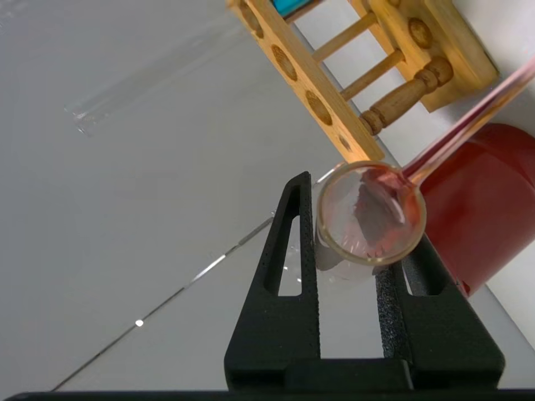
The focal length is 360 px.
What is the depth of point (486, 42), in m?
0.186
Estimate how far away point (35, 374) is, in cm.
37.7
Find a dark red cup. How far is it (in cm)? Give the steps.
Location: (495, 190)
Edges: (450, 157), (528, 245)
Span in the image = √((528 − 450)² + (245 − 157)²) = 118 px
Actual span ≈ 6.8 cm
Distance from the camera = focal length × actual span / span in the image = 360 × 6.8 / 118 = 20.7 cm
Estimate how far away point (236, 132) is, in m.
0.390
